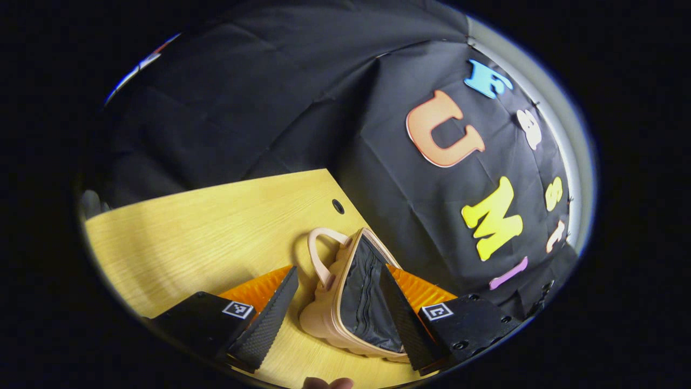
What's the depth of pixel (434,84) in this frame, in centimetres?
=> ~47.1 centimetres
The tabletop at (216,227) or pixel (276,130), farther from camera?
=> pixel (276,130)
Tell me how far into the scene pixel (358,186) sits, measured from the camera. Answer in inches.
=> ~24.2 inches
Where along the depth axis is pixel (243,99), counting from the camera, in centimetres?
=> ~38.1 centimetres
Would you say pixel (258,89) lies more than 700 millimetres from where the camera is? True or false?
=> false
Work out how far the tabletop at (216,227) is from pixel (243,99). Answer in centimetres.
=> ~46.8 centimetres
